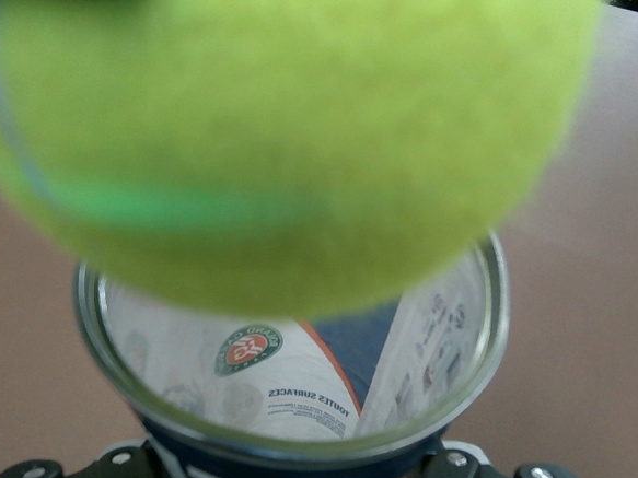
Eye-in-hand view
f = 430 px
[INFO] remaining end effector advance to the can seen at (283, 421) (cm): 1.4
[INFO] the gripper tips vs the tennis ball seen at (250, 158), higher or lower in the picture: lower
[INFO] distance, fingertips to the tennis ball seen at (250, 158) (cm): 12.1
